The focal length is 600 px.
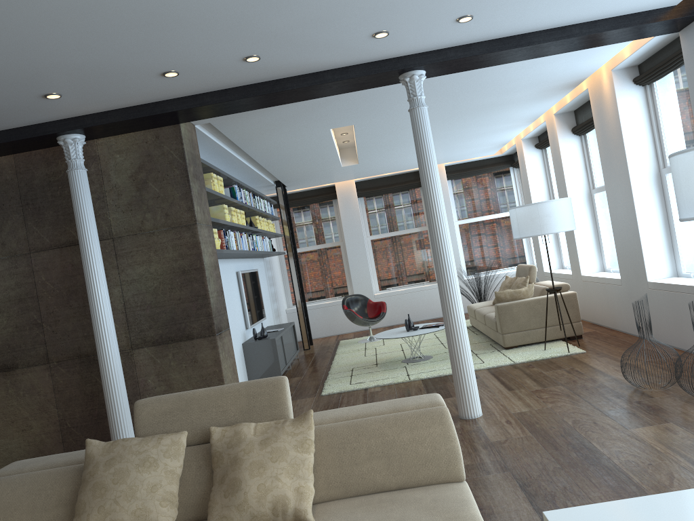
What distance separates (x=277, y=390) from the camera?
297 cm

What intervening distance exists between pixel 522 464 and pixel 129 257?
3.67 metres

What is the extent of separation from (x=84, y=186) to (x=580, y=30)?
14.0 feet

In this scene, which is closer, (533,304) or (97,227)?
(97,227)

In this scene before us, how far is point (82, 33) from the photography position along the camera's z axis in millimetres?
3443

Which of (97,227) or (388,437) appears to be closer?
(388,437)

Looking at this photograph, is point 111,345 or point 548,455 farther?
point 111,345

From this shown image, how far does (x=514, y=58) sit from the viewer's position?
505cm

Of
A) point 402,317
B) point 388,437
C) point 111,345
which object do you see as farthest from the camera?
point 402,317

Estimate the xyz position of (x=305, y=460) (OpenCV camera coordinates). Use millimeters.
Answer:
(-186, 896, 2689)

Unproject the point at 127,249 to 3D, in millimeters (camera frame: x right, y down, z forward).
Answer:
(-1956, -94, 5361)

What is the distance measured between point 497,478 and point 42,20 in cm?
366

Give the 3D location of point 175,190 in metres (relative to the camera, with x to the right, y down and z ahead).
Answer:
(-1.52, -0.62, 5.34)

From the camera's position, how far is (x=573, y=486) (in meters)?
3.37

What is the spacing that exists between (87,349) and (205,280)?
1232mm

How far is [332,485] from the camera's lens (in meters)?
2.76

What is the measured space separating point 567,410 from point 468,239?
7.78 metres

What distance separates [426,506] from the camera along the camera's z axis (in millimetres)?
2514

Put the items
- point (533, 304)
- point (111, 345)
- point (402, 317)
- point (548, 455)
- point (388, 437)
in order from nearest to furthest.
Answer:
point (388, 437), point (548, 455), point (111, 345), point (533, 304), point (402, 317)

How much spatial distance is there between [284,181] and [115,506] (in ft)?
27.0

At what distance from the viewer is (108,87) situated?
4.38 metres

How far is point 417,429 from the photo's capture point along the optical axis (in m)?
2.82

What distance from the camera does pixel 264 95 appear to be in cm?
489
